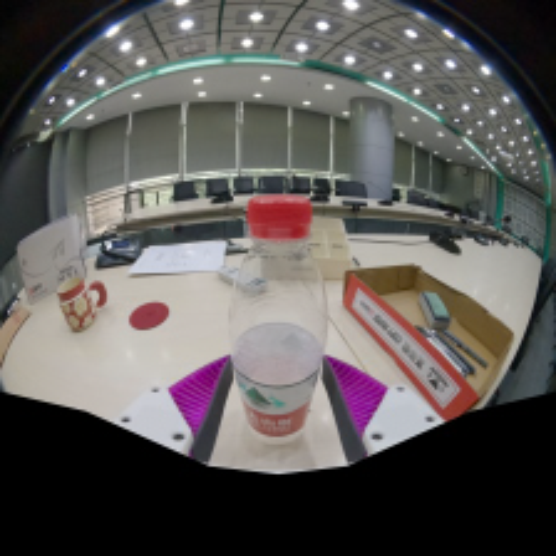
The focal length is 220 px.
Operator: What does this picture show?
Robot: A gripper is positioned around a clear plastic bottle on a pale table in a large meeting room, with a patterned mug, papers and an open cardboard box nearby.
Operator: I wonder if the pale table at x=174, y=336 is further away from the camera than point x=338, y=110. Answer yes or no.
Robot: no
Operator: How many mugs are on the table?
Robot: There is one mug on the table.
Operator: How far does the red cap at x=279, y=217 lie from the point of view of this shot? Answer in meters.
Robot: It's 0.095 m away.
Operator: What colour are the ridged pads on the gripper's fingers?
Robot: The ridged pads are purple.
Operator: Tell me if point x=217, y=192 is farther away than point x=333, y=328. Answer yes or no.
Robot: yes
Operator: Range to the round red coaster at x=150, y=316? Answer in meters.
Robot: That's 0.366 m.
